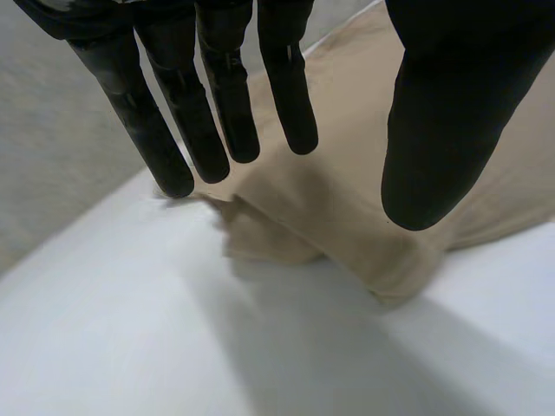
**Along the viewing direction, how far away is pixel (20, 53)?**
Approximately 52.0 centimeters.

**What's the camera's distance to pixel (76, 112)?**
Approximately 57.5 centimeters.

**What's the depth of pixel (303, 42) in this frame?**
Approximately 73.4 centimeters.

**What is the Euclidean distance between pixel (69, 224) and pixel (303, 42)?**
Approximately 59.2 centimeters.

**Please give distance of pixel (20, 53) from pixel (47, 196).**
Approximately 22.8 centimeters.

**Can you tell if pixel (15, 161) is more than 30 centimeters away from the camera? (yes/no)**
Yes.

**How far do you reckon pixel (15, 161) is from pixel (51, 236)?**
Approximately 13.9 centimeters.

